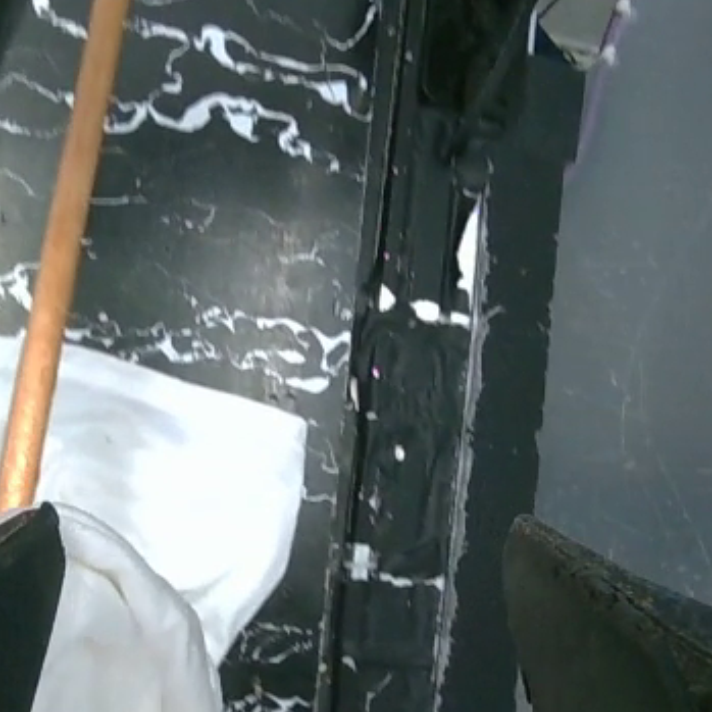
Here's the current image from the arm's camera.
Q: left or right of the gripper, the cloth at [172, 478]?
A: Left.
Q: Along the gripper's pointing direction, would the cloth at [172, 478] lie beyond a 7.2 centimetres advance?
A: Yes.
